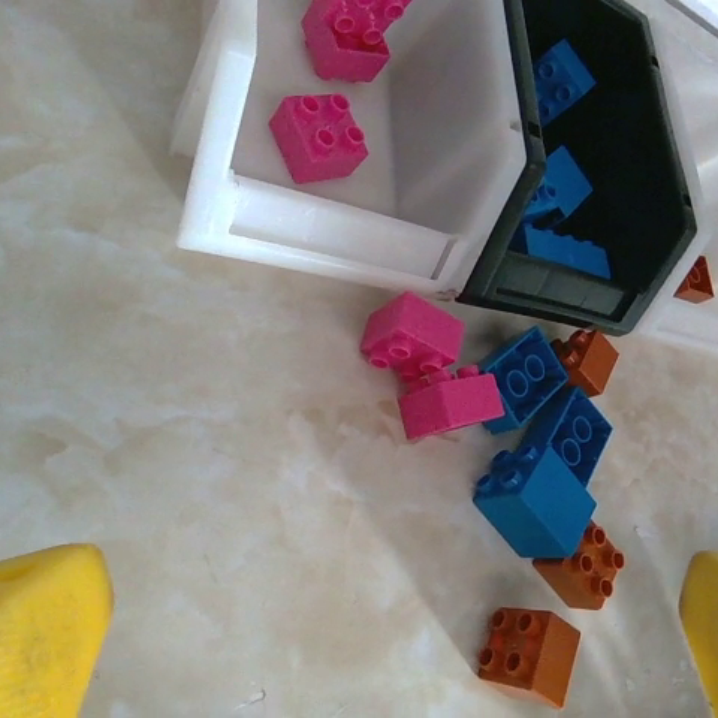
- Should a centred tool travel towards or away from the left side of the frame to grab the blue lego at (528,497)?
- away from
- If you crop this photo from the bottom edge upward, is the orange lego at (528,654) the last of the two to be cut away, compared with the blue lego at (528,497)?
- no
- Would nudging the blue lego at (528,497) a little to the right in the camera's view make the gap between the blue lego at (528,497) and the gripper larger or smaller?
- larger
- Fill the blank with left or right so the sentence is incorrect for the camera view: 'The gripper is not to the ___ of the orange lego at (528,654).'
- left
